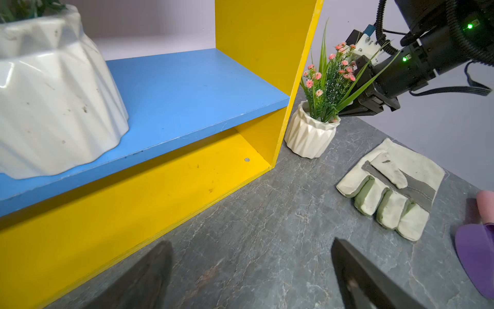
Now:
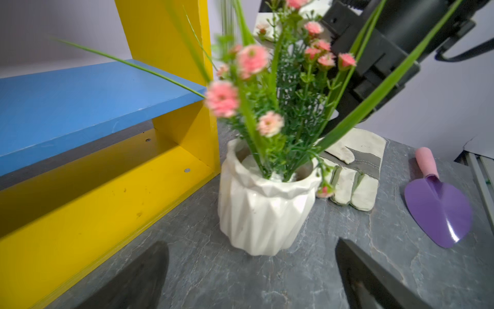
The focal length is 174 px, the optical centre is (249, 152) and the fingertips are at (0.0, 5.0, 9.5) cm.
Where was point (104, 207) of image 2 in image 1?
[183, 177]
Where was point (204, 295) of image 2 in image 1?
[261, 271]
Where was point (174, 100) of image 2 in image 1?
[265, 108]
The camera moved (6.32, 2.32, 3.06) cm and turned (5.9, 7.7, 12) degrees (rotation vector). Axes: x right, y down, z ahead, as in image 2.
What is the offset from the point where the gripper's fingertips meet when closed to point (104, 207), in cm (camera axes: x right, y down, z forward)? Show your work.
In image 1: (183, 177)
Lens distortion: small
With the camera's turn undone = (183, 177) rotated by (-5.9, -7.7, -12) degrees = (162, 215)
Parallax in x = 162 - 104 = 58 px
Pixels from centre = 162 - 249 = -87 px
Depth = (focal length · move right - pixels from centre · move ahead) / parallax = (174 · 6.32 - (-87) · 3.06) / 58 = (1099.68 - (-266.22)) / 58 = 1365.9 / 58 = 23.6 cm
Right of the camera ≈ -19.7 cm
Down from the camera ≈ 7.1 cm
Offset = (right, down, depth) - fingertips = (-19.7, 7.1, 23.6) - (0.0, 5.0, 9.5) = (-19.7, 2.1, 14.1) cm
Between the fingers? no
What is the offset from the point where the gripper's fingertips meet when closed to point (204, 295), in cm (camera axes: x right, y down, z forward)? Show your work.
In image 1: (261, 271)
Lens distortion: small
With the camera's turn undone = (261, 271) rotated by (-5.9, -7.7, -12) degrees = (266, 295)
Parallax in x = 266 - 204 = 62 px
Pixels from centre = 266 - 249 = 17 px
Depth = (focal length · move right - pixels from centre · move ahead) / parallax = (174 · 6.32 - 17 · 3.06) / 62 = (1099.68 - 52.02) / 62 = 1047.66 / 62 = 16.9 cm
Right of the camera ≈ -4.3 cm
Down from the camera ≈ 13.1 cm
Offset = (right, down, depth) - fingertips = (-4.3, 13.1, 16.9) - (0.0, 5.0, 9.5) = (-4.3, 8.1, 7.4) cm
Between the fingers? no
